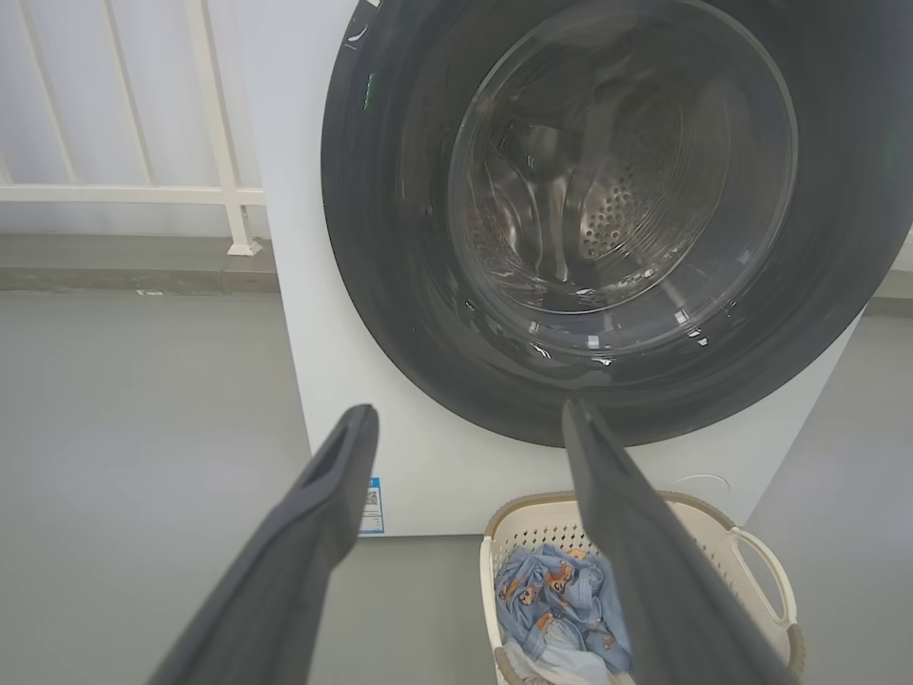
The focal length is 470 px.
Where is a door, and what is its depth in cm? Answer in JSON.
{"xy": [390, 286], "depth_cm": 38.3}
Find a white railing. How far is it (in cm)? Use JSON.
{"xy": [67, 193], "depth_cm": 101.2}
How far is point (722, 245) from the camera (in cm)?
45.0
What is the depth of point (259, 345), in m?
0.973
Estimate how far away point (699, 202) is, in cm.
43.8
